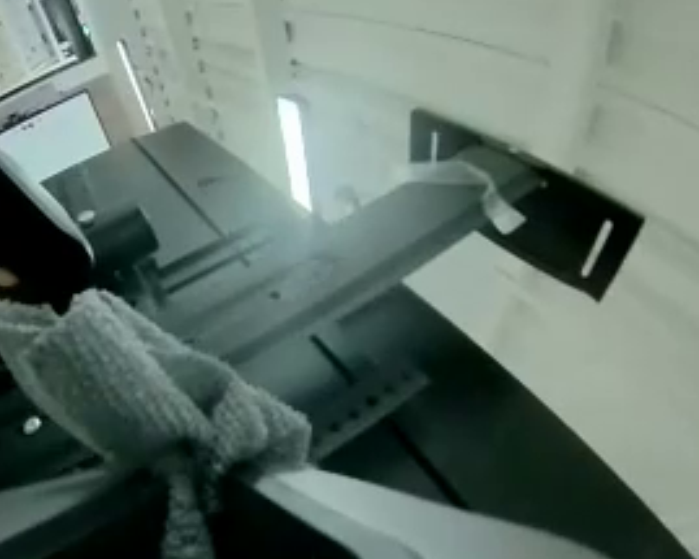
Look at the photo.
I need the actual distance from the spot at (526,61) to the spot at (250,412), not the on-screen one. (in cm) ~160.3 cm
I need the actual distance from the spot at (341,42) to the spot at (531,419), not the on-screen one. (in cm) ~208.1 cm
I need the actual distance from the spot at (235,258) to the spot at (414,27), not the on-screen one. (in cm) ~164.6 cm
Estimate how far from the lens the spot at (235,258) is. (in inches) ~14.4 in
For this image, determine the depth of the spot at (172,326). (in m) ~0.236 m
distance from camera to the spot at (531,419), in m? ~0.324 m
